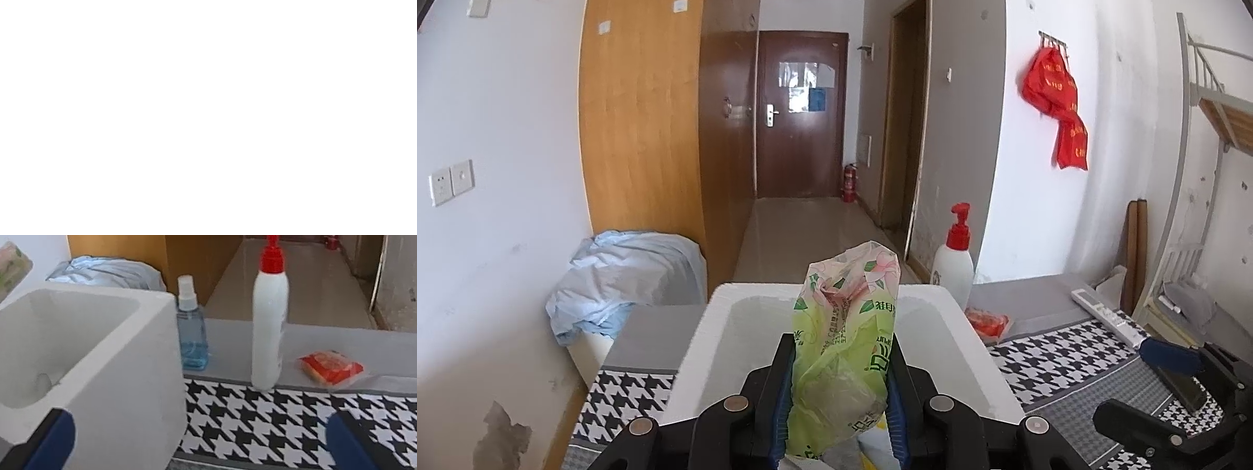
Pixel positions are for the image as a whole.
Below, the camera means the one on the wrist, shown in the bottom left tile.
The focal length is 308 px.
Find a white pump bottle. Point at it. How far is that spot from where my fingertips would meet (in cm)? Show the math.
Where the fingertips would meet: at (202, 408), depth ≈ 12.9 cm
White pump bottle: at (269, 324), depth ≈ 33.0 cm
Forward = object depth − fingertip depth = 33.0 − 12.9 = 20.1 cm
Right of the fingertips ≈ 7.5 cm
Down from the fingertips ≈ -3.6 cm
Straight-line distance = √(forward² + right² + down²) = √(20.1² + 7.5² + (-3.6)²) = 21.8 cm
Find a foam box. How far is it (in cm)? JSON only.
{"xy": [119, 435], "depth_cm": 19.5}
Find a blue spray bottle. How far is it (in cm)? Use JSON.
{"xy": [192, 329], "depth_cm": 40.0}
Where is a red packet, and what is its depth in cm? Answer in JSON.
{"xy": [330, 367], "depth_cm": 36.7}
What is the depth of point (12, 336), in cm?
26.8
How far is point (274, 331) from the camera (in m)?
0.33
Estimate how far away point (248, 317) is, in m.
2.06
